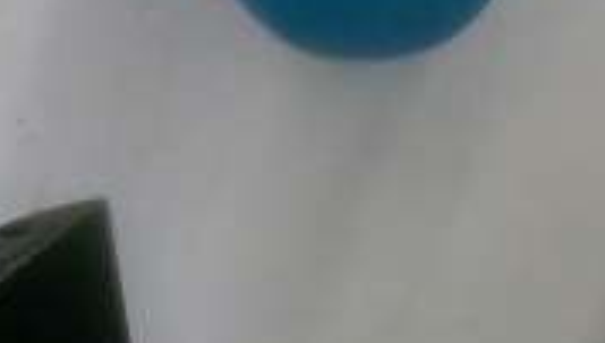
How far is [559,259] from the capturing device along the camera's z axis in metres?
0.27

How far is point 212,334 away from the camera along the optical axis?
279 millimetres

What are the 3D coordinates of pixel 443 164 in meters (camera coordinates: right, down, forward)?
(0.051, -0.002, 0.260)

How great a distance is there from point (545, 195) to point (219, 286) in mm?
124

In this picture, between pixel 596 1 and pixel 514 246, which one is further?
pixel 514 246

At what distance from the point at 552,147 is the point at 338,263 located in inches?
3.48

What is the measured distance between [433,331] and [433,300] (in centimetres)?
1.2

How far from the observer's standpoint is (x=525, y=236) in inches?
10.39

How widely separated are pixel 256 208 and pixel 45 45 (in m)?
0.09

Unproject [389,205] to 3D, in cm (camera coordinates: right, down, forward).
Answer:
(3.2, 1.2, 26.5)

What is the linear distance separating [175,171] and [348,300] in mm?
78

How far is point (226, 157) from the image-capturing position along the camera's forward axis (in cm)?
26.5

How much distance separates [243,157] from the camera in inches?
10.42

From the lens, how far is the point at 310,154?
10.34 inches

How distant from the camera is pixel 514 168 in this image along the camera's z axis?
259 mm

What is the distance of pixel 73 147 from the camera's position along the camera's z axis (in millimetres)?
268

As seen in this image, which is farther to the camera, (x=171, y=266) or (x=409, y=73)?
(x=171, y=266)

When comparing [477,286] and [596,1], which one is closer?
[596,1]

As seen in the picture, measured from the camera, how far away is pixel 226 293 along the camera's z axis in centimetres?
27.6

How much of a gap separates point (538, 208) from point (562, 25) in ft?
0.22

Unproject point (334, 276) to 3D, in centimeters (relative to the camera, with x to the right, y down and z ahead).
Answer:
(1.3, 3.9, 27.2)
